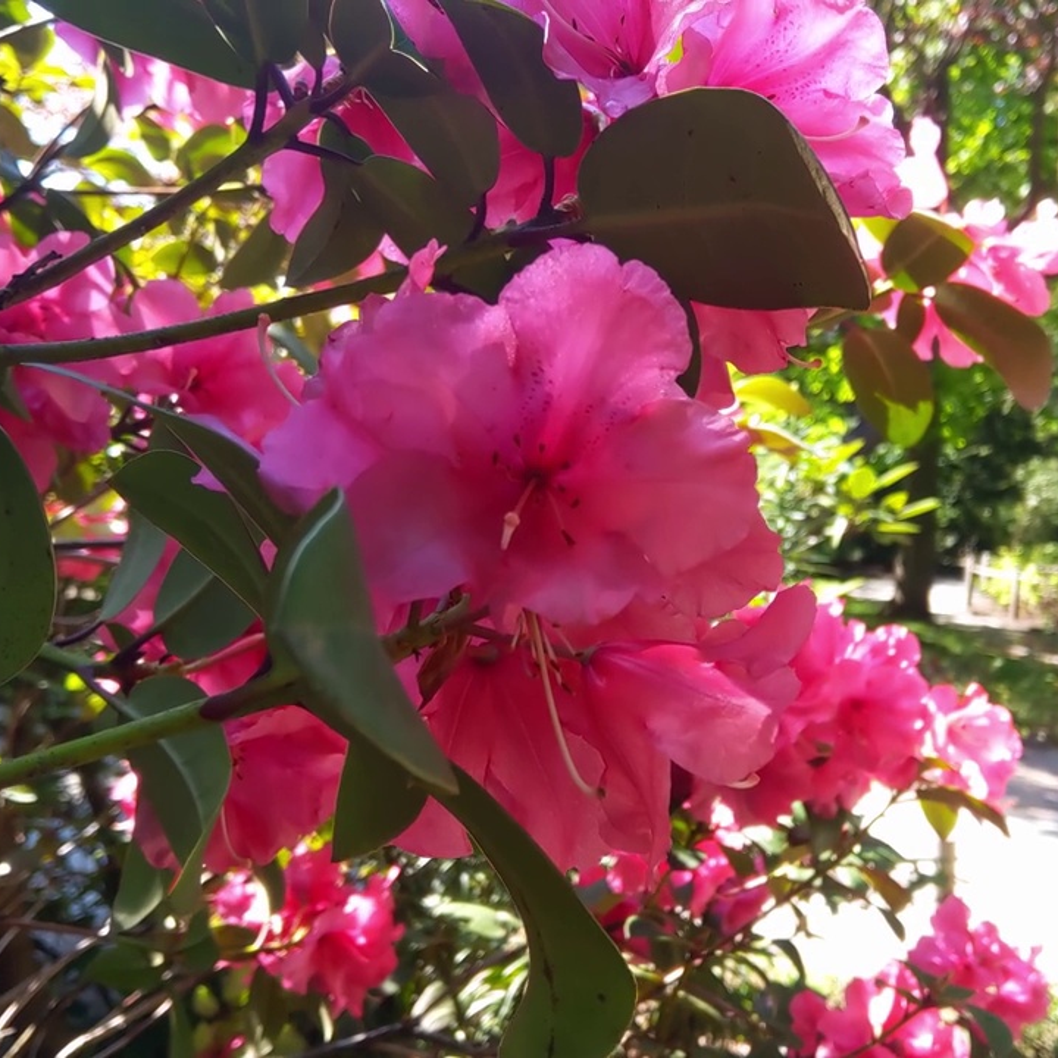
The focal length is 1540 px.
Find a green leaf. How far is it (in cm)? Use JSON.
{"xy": [346, 647], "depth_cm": 24.7}
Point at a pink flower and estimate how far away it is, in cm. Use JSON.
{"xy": [531, 448], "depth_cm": 28.2}
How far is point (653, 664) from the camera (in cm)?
29.7
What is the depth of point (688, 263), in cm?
29.4
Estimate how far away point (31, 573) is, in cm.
32.1
